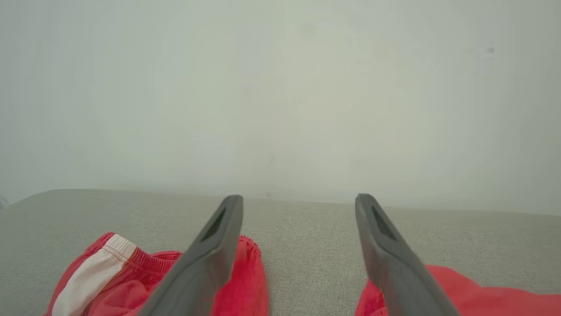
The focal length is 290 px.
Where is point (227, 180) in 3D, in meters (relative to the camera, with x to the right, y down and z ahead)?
(-0.122, 0.052, 0.677)

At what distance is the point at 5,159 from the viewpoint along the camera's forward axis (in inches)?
34.88

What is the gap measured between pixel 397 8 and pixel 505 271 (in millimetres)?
396

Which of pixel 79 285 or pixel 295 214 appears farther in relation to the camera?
pixel 295 214

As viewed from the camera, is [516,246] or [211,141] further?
[211,141]

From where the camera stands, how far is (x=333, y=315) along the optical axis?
0.247 meters

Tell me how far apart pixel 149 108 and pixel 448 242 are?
24.80 inches

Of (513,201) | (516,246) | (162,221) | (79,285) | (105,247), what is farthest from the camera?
(513,201)

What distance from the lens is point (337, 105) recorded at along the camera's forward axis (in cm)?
52.9

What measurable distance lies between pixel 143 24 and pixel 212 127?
0.234 metres

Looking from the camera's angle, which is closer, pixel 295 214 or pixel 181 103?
pixel 295 214

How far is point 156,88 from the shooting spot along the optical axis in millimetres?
630

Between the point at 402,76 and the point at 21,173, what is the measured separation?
108.2 cm

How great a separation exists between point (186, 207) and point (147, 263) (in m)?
0.184

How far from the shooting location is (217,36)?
54.6 cm

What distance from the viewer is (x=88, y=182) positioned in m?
0.819

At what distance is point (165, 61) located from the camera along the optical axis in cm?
59.8

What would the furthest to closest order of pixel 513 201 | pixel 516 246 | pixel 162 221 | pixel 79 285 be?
pixel 513 201 → pixel 162 221 → pixel 516 246 → pixel 79 285

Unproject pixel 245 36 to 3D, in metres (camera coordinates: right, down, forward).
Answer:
(-0.062, -0.219, 0.530)

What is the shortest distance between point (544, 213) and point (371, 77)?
1.395 feet

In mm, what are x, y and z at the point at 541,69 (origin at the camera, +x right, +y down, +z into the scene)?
(410, -141, 406)

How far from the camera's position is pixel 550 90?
41.2 cm

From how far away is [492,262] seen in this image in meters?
0.280
